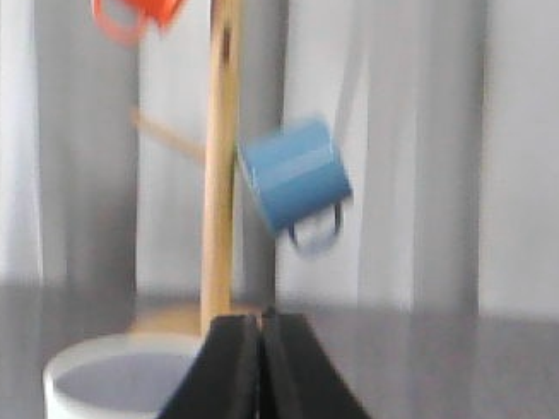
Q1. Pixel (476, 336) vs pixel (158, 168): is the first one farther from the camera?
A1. no

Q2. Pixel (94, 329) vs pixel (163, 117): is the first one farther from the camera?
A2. no

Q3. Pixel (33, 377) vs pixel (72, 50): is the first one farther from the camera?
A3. no

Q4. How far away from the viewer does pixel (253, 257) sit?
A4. 77.8 centimeters

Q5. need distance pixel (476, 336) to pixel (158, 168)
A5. 32.9 centimeters

